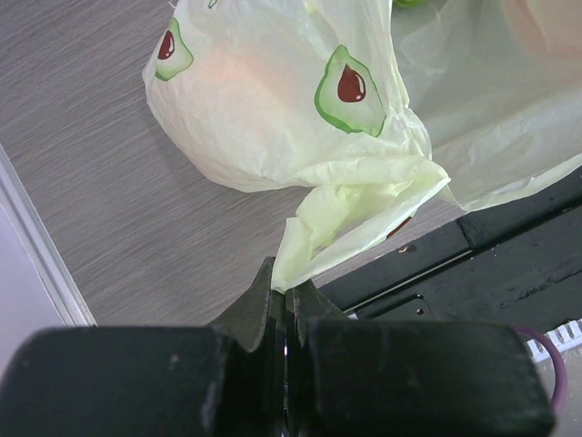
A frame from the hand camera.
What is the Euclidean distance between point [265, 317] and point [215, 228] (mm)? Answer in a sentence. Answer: From point [265, 317] to point [215, 228] it is 304 mm.
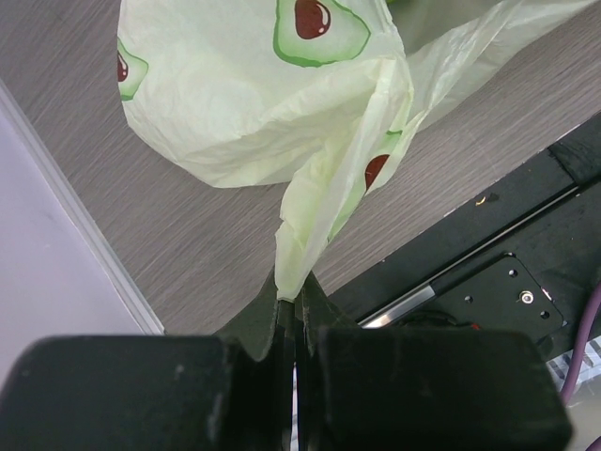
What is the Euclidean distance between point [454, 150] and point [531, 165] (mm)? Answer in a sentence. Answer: From point [454, 150] to point [531, 165] it is 64 mm.
